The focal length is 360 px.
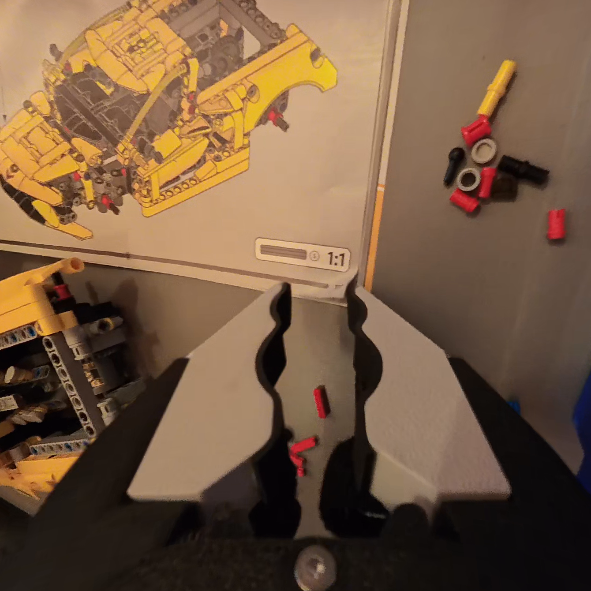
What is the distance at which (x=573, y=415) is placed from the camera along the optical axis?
12.8cm

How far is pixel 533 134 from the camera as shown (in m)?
0.12

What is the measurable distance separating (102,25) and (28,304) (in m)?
0.13

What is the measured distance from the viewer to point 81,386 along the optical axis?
0.18m

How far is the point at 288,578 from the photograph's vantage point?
46 millimetres

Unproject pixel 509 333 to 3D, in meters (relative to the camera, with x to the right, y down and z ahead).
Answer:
(0.085, 0.016, 0.133)

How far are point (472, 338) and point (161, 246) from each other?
0.16 m

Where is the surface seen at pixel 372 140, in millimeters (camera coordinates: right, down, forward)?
(31, -58, 141)

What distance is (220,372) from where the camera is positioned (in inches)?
3.57

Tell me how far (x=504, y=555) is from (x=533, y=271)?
0.11 m

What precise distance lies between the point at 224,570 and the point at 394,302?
12.1 centimetres

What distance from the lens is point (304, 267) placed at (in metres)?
0.16

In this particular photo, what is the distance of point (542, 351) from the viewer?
130 millimetres

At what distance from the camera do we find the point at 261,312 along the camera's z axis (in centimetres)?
11.4

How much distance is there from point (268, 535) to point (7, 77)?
282mm

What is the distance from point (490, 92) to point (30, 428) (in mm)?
302

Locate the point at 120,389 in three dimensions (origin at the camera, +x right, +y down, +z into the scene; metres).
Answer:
(-0.096, 0.054, 0.202)

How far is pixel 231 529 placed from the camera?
0.181 feet
